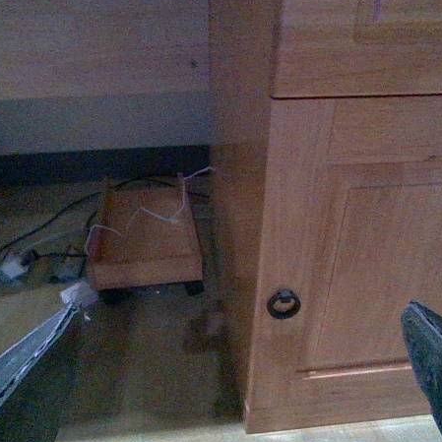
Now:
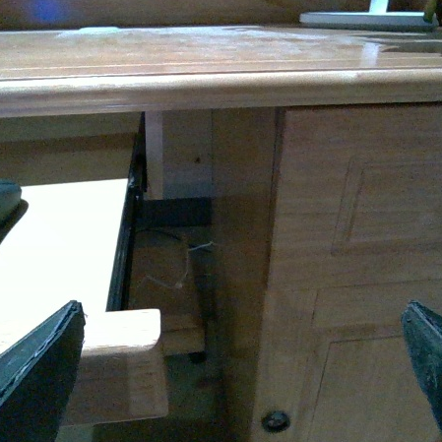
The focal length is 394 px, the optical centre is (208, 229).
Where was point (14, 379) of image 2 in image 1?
on the gripper
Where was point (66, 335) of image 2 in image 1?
on the gripper
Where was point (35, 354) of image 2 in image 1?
on the gripper
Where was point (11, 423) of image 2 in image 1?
on the gripper
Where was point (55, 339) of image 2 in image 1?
on the gripper
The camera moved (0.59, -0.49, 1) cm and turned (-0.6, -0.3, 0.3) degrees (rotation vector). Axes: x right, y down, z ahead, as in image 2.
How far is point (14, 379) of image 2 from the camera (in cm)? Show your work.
In image 1: it moves with the camera, so can't triangulate
Depth ≈ 7.2 cm
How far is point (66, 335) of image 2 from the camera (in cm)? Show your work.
In image 1: it moves with the camera, so can't triangulate
Depth ≈ 8.9 cm
